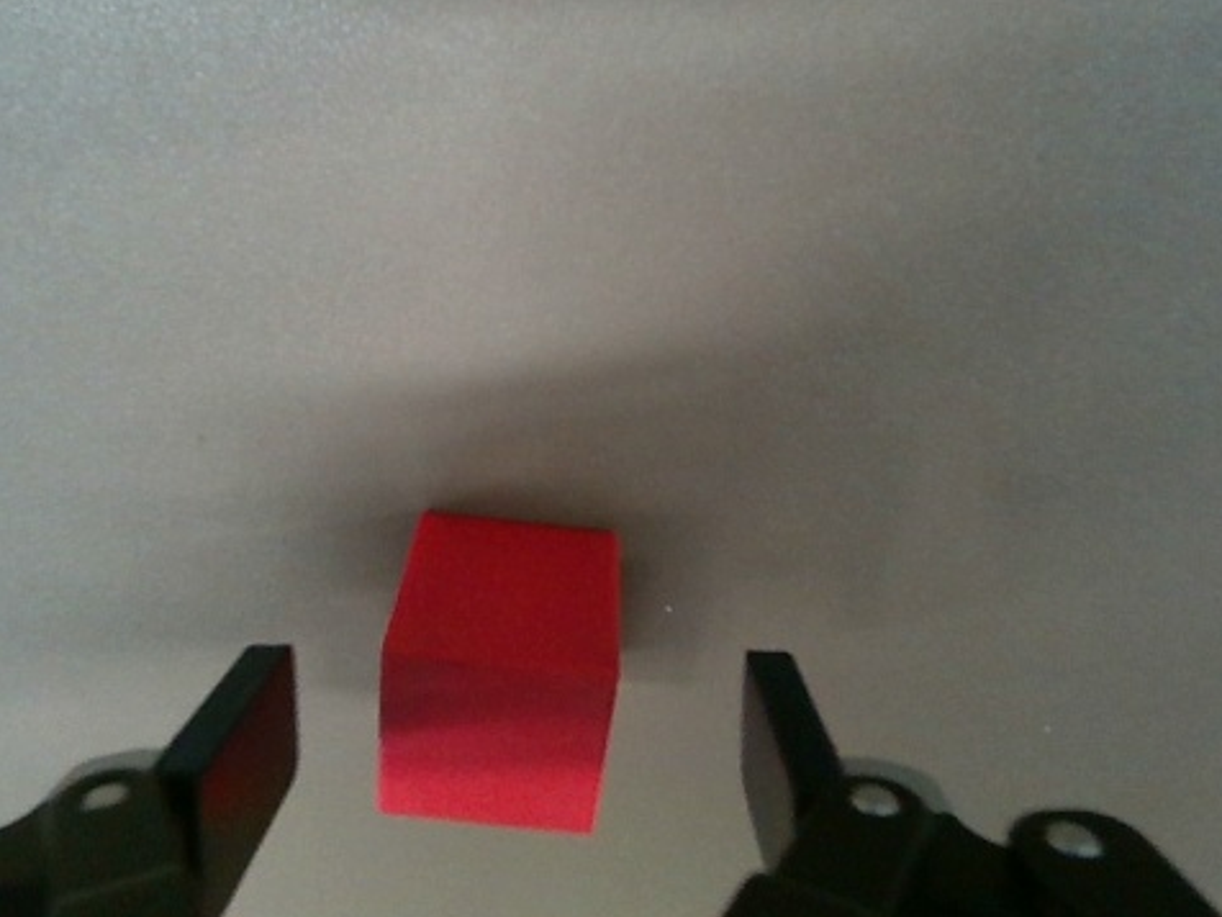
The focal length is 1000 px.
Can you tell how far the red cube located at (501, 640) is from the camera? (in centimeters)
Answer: 14.6cm.
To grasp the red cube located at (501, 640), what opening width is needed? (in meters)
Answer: 0.033m.
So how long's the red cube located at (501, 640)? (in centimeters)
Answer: 4.6cm.
